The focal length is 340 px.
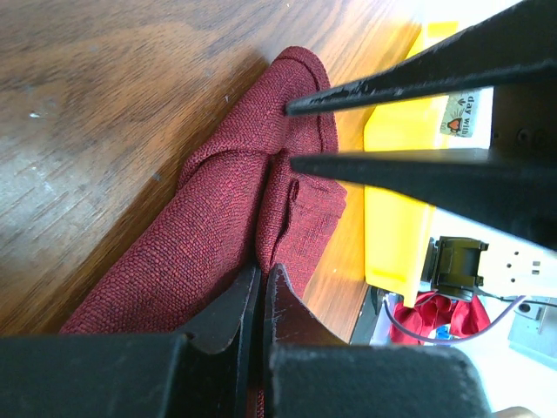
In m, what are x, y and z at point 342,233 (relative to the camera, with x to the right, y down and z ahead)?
(0.051, 0.019, 0.297)

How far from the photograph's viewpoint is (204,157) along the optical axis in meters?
0.107

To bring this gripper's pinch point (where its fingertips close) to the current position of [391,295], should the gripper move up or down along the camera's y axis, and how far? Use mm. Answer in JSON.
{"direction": "down", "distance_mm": 122}

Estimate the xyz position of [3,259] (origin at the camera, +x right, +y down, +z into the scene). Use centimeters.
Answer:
(-5.8, 1.0, 6.9)

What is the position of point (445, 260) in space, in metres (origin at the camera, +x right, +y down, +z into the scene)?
(0.237, 0.072, 0.497)

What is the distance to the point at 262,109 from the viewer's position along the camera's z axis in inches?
4.70

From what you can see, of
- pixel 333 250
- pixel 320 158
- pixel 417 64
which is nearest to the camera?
pixel 417 64

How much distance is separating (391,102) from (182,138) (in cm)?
6.5

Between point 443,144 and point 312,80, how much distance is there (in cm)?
33.8

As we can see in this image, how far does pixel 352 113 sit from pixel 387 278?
0.700ft

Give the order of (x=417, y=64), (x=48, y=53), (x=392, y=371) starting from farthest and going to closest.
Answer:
(x=417, y=64), (x=48, y=53), (x=392, y=371)

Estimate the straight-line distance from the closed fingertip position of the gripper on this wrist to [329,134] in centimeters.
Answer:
6.8

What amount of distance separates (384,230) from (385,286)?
0.297 feet

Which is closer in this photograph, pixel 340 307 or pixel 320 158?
pixel 320 158

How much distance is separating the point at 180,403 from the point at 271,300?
0.201ft

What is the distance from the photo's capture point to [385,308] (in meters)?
0.560

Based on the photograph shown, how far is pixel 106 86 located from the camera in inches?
3.25

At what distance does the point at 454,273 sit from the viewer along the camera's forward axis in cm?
47.9

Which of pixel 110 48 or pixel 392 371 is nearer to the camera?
pixel 392 371

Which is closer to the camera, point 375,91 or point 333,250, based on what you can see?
point 375,91

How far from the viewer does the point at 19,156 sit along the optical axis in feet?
0.224

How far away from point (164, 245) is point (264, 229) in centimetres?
4.6

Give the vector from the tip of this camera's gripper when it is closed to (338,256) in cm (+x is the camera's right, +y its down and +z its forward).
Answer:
(5.6, 1.5, 15.0)

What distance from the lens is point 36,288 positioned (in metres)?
0.076

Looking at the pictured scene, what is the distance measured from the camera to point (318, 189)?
0.157 meters

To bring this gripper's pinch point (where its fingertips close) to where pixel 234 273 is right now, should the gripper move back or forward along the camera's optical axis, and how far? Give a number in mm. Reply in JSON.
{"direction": "back", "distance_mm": 25}

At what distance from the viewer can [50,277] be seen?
0.257ft
